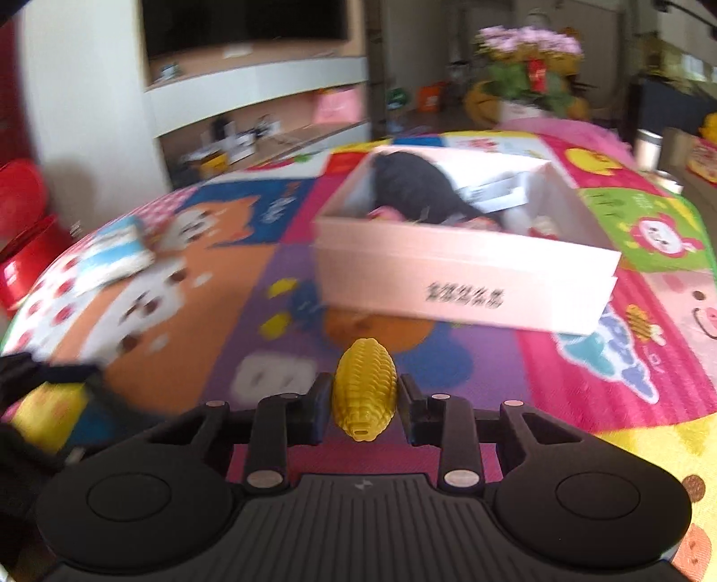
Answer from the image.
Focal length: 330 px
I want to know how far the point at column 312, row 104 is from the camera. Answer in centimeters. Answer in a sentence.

Its depth is about 203.9 centimeters.

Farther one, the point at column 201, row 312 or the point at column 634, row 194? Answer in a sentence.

The point at column 634, row 194 is the farther one.

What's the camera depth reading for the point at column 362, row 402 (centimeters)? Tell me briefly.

Somewhere near 11.4 centimeters.

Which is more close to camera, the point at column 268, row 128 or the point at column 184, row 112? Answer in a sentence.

The nearer one is the point at column 184, row 112.

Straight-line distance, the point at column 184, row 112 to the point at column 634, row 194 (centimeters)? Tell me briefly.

Roughly 144.9 centimeters in a straight line.

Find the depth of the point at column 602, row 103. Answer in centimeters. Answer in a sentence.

I'd say 260.8 centimeters.

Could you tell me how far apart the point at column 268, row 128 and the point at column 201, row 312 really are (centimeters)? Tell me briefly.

About 194.4 centimeters apart.

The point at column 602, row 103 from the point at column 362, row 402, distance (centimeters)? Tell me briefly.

Straight line: 441.1 centimeters.

